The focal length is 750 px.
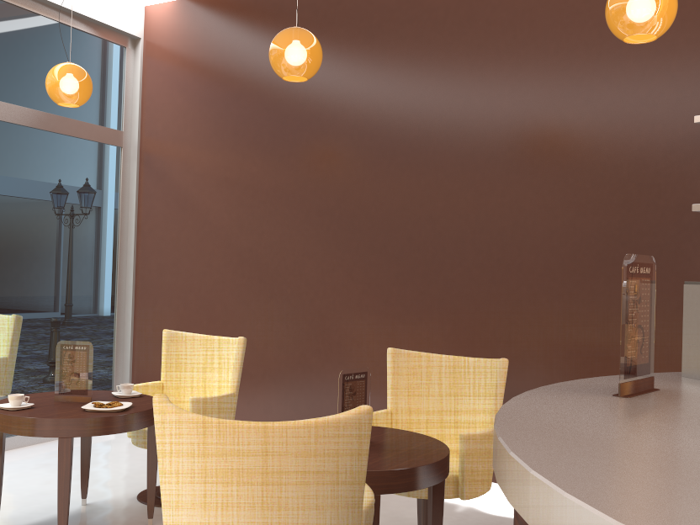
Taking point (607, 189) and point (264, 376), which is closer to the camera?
point (607, 189)

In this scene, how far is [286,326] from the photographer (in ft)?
19.4

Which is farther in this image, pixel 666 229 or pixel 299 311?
pixel 299 311

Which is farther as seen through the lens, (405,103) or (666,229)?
(405,103)

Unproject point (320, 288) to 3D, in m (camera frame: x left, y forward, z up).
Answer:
(0.22, 5.75, -0.20)

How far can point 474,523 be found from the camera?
14.2 feet

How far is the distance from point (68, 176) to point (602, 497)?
581 centimetres

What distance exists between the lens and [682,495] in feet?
3.82

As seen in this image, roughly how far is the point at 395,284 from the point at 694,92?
7.59 ft

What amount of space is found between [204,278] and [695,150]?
12.9ft

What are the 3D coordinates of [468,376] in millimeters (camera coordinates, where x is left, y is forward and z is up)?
(-656, 4143, -633)

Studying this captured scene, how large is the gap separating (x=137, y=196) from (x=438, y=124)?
298cm

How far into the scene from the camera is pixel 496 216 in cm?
490

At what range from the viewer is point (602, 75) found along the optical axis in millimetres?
4431

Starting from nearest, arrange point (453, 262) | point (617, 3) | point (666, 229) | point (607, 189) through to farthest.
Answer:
1. point (617, 3)
2. point (666, 229)
3. point (607, 189)
4. point (453, 262)

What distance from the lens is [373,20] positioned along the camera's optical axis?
5.56 meters

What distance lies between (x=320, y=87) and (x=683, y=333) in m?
3.82

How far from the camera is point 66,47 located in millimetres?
6126

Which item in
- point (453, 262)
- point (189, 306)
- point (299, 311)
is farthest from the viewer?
point (189, 306)

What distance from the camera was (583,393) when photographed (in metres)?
2.19

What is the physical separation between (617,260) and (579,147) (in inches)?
28.7

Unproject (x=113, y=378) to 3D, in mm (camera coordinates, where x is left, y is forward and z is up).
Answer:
(2107, 6641, -1029)

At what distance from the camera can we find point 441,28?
5.22 metres
